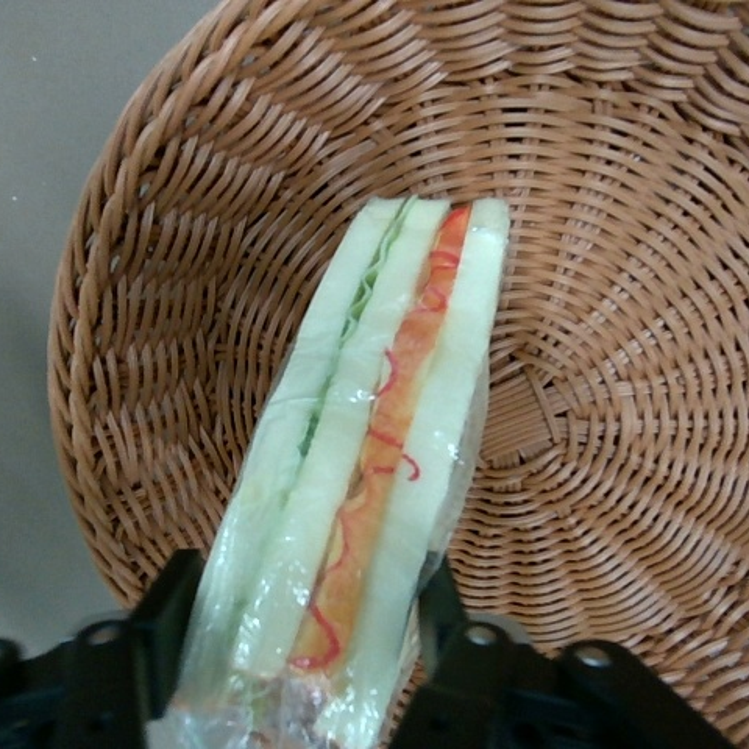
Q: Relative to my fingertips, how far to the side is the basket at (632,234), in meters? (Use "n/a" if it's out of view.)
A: 0.101 m to the right
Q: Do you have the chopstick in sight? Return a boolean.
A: false
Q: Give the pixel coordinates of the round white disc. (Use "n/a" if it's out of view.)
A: n/a
